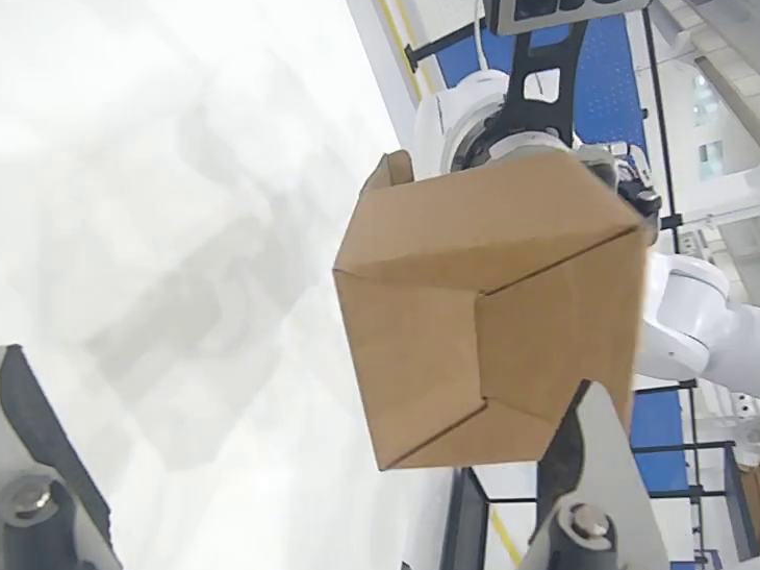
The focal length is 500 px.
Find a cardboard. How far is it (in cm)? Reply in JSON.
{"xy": [488, 289], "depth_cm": 14.0}
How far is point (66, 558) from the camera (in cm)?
7.2
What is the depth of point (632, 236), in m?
0.121
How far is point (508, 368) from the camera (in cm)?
15.4
